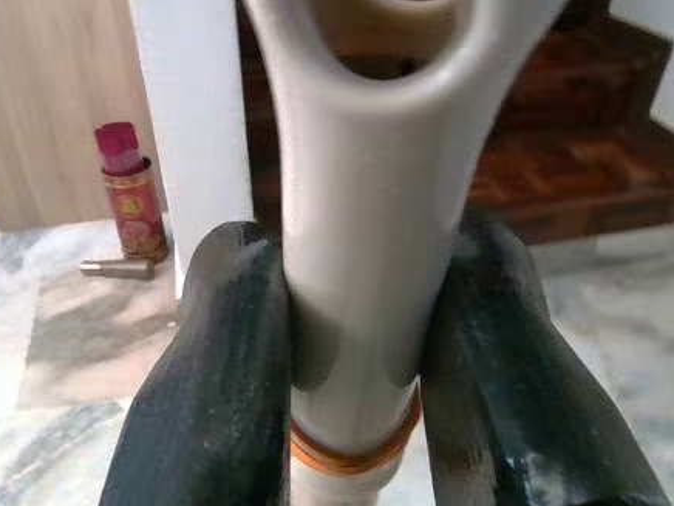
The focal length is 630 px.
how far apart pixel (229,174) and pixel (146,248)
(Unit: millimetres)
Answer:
About 394 mm.
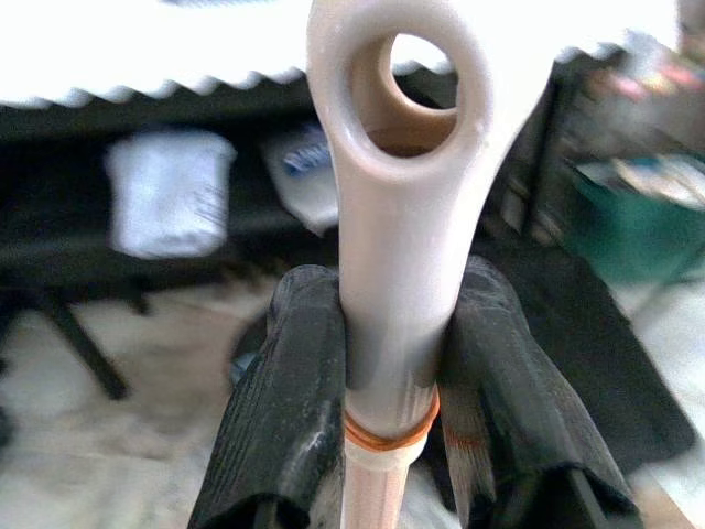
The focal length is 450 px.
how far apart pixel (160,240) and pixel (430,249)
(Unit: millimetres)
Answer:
About 647 mm.
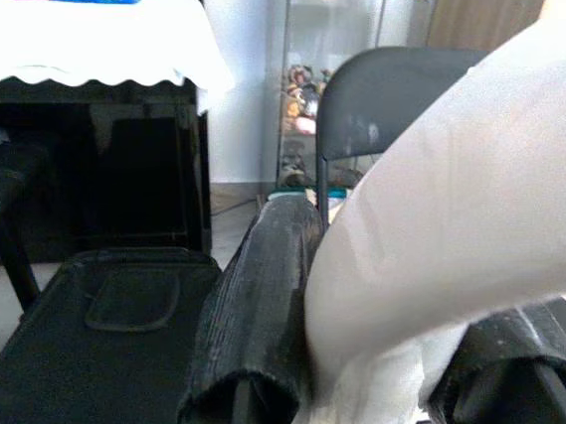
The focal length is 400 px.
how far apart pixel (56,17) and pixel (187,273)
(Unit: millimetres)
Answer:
About 533 mm.
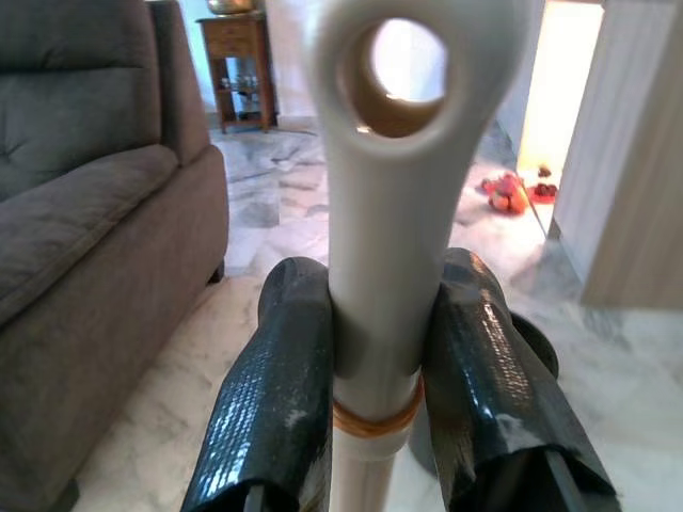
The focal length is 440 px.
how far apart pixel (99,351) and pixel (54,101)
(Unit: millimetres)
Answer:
About 526 mm.
